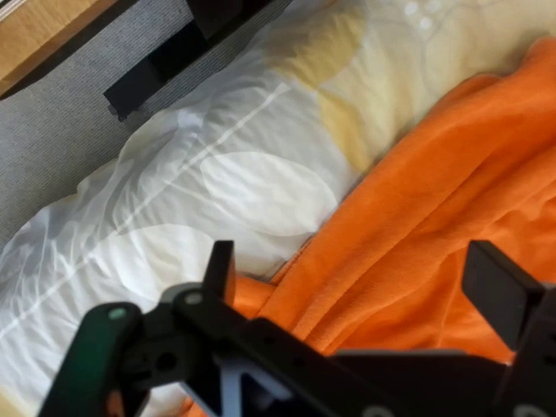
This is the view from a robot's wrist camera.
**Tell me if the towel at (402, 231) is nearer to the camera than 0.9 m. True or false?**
true

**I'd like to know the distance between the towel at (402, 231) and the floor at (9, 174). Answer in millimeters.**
about 1089 mm

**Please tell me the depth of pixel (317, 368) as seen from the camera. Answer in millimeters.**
about 82 mm

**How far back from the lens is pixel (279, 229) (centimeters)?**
about 48.5 cm

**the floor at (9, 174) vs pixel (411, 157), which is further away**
the floor at (9, 174)

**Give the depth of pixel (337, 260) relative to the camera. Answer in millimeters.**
about 478 mm

